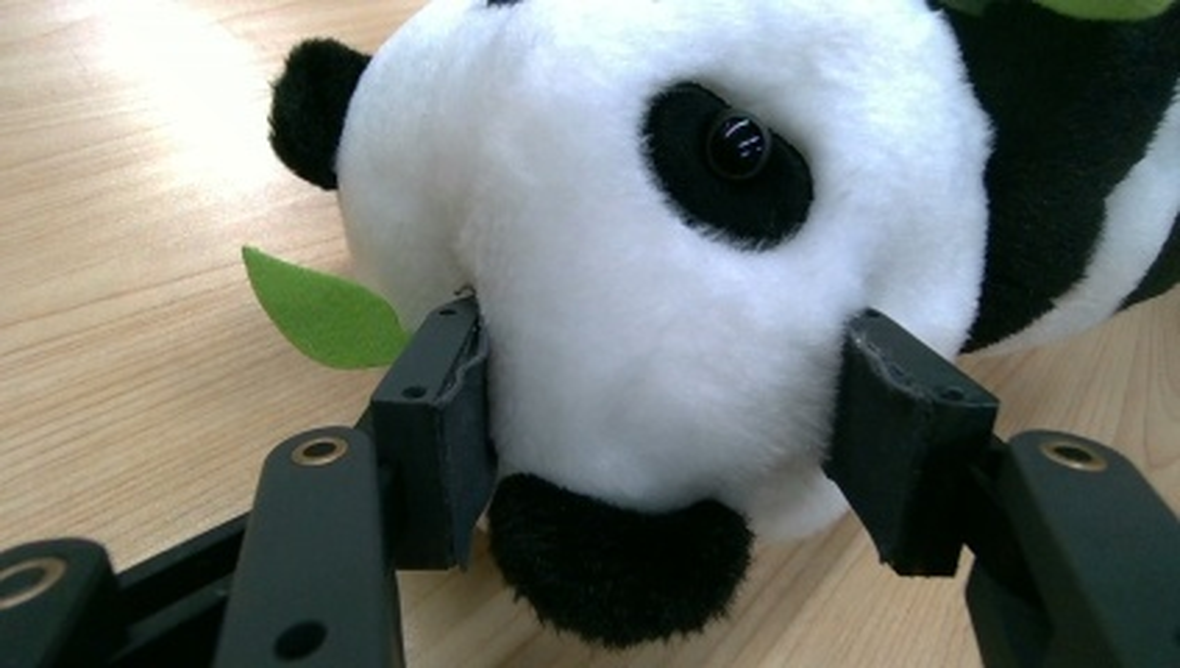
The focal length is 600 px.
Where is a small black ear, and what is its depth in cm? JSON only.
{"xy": [327, 65], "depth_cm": 12.7}
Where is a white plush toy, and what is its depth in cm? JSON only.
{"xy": [694, 173], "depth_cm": 9.0}
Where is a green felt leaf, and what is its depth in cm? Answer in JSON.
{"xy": [332, 318], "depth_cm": 13.6}
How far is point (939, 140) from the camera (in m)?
0.093
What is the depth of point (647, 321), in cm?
8.8
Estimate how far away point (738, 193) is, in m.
0.091
